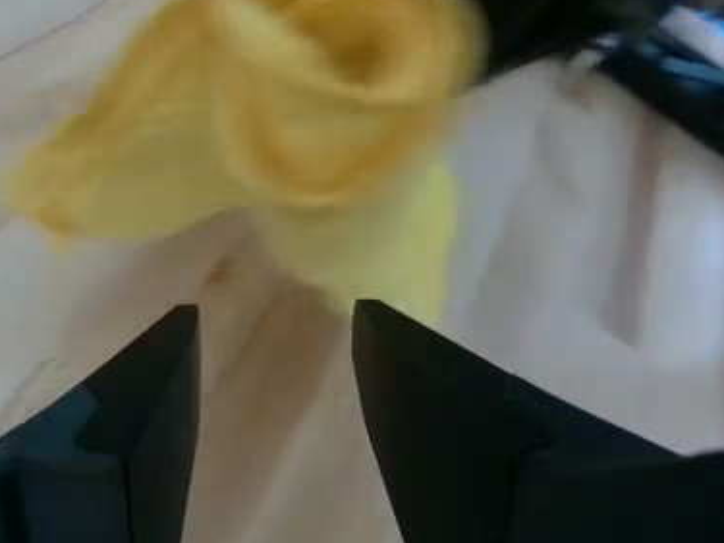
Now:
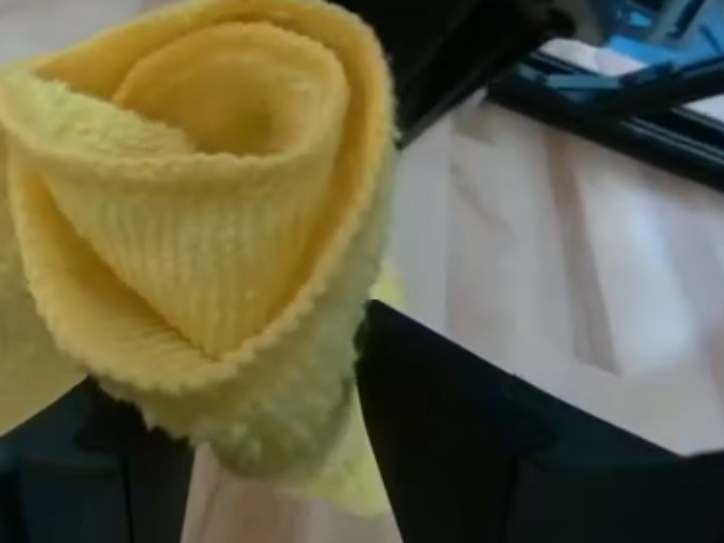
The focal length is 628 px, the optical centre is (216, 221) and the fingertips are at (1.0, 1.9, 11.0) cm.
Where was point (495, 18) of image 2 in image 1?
[573, 5]
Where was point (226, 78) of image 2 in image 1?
[358, 21]
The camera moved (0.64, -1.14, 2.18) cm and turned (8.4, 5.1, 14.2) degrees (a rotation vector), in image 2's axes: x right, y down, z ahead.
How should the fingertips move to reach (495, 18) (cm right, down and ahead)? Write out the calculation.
Match in image 1: (573, 5)
Lens distortion: too large to triangulate
Estimated depth ≈ 11.7 cm
Right of the camera = (x - centre x) × depth / focal length = (495 - 216) × 11.7 / 628 = 5.2 cm
Down from the camera = (y - centre y) × depth / focal length = (18 - 221) × 11.7 / 628 = -3.8 cm
Offset = (right, down, depth) - fingertips = (5.2, -3.8, 11.7) - (1.0, 1.9, 11.0) = (4.2, -5.7, 0.7) cm
If I closed now, would that point be between the fingertips? no
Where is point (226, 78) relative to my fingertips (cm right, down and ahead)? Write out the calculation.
Match in image 1: (358, 21)
Lens distortion: too large to triangulate
Estimated depth ≈ 9.3 cm
Right of the camera = (x - centre x) × depth / focal length = (226 - 216) × 9.3 / 628 = 0.1 cm
Down from the camera = (y - centre y) × depth / focal length = (78 - 221) × 9.3 / 628 = -2.1 cm
Offset = (right, down, depth) - fingertips = (0.1, -2.1, 9.3) - (1.0, 1.9, 11.0) = (-0.9, -4.0, -1.7) cm
If I closed now, would that point be between the fingertips? no
